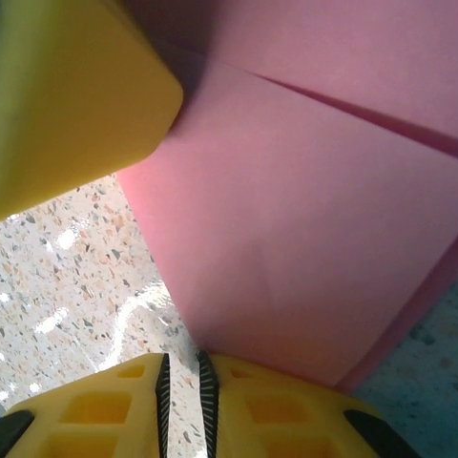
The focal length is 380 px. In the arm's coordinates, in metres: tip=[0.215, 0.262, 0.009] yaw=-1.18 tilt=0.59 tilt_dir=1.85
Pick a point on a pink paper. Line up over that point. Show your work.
Pink paper: at (296, 219)
Spot straight below the gripper: (196, 361)
Gap right in the picture ≈ 0.022 m
Gap up in the picture ≈ 0.044 m
Picture right, in the arm's axes = (cos(yaw), sin(yaw)) = (cos(-1.18), sin(-1.18)) = (0.381, -0.925)
Picture up, in the arm's axes = (-sin(yaw), cos(yaw)) = (0.925, 0.381)
Move = gap right × picture right + gap up × picture up = 0.022 × (0.381, -0.925) + 0.044 × (0.925, 0.381) = (0.049, -0.004) m
Target = tip + move = (0.215, 0.262) + (0.049, -0.004) = (0.264, 0.258) m
Length of the move = √(0.049² + (-0.004)²) = 0.049 m
Lined up before moving (within 0.02 m)? 0.049 ≥ 0.02, so no
